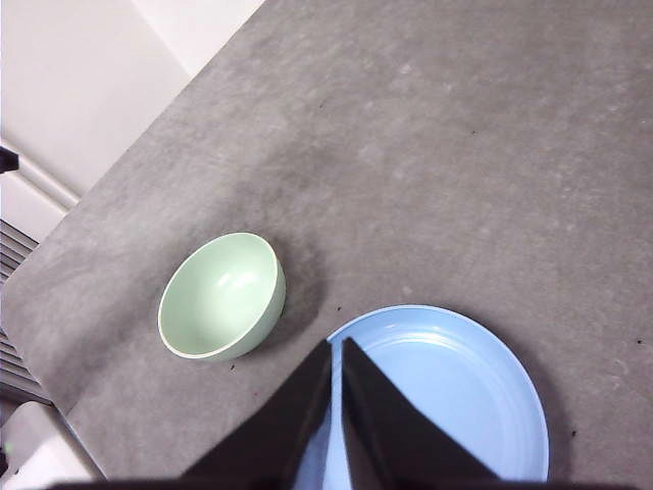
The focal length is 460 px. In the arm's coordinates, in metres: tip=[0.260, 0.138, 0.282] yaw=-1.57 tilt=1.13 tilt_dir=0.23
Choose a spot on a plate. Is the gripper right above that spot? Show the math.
Plate: pixel (449, 398)
Spot straight below the gripper: below the picture
Error right in the picture ≈ -0.020 m
Error up in the picture ≈ 0.082 m
Picture right, in the arm's axes = (cos(yaw), sin(yaw)) = (cos(-1.57), sin(-1.57)) = (0.001, -1.000)
Picture up, in the arm's axes = (-sin(yaw), cos(yaw)) = (1.000, 0.001)
Move = error right × picture right + error up × picture up = -0.020 × (0.001, -1.000) + 0.082 × (1.000, 0.001) = (0.082, 0.020) m
Goal = tip + move = (0.260, 0.138) + (0.082, 0.020) = (0.342, 0.158) m
Length of the move = √(0.082² + 0.020²) = 0.084 m
Lined up (within 0.02 m)? 0.084 ≥ 0.02, so no
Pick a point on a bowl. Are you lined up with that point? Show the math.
Bowl: pixel (220, 296)
Spot straight below the gripper: below the picture
Error right in the picture ≈ -0.247 m
Error up in the picture ≈ 0.227 m
Picture right, in the arm's axes = (cos(yaw), sin(yaw)) = (cos(-1.57), sin(-1.57)) = (0.001, -1.000)
Picture up, in the arm's axes = (-sin(yaw), cos(yaw)) = (1.000, 0.001)
Move = error right × picture right + error up × picture up = -0.247 × (0.001, -1.000) + 0.227 × (1.000, 0.001) = (0.227, 0.247) m
Goal = tip + move = (0.260, 0.138) + (0.227, 0.247) = (0.487, 0.385) m
Length of the move = √(0.227² + 0.247²) = 0.335 m
Lined up (within 0.02 m)? 0.335 ≥ 0.02, so no
